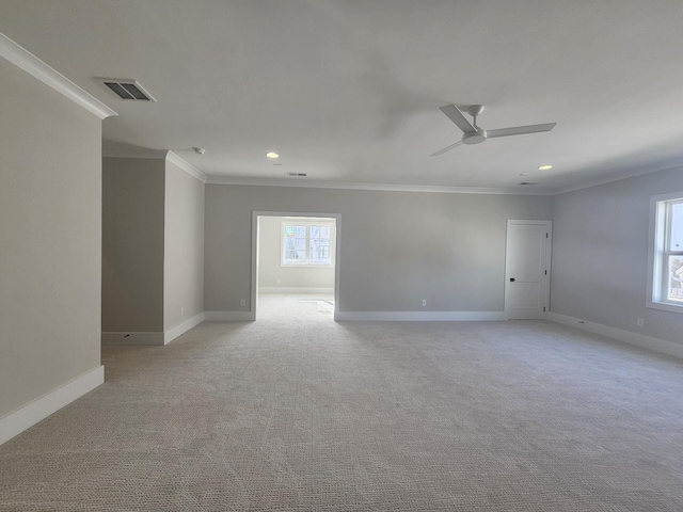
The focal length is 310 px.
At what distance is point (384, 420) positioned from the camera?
2.40 meters

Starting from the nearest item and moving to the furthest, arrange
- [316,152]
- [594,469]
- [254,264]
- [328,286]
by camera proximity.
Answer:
[594,469] < [316,152] < [254,264] < [328,286]

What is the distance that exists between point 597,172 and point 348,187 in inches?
157

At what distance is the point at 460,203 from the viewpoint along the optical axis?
20.1 feet

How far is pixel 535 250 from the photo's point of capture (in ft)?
20.5

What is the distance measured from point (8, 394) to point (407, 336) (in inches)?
170

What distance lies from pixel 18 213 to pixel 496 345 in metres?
5.32

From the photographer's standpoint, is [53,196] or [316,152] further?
[316,152]

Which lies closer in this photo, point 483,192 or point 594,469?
point 594,469

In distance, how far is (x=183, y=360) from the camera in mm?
3650

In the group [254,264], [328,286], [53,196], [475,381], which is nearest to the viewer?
[53,196]

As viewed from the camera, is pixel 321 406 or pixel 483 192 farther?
pixel 483 192

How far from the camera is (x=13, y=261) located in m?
2.08

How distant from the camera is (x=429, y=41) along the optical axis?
180 cm

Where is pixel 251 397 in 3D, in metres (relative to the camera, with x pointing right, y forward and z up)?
(-0.81, 2.75, -1.26)

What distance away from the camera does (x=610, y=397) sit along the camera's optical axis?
2887 millimetres

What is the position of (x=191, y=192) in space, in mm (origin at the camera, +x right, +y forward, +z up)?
(-2463, 5062, 1043)

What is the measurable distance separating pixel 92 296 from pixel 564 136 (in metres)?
4.94

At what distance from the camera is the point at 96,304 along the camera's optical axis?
290cm

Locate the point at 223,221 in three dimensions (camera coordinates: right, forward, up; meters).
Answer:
(-2.18, 5.68, 0.64)

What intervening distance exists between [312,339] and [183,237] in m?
2.53

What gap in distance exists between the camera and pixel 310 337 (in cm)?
474

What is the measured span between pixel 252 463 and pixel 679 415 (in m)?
3.44
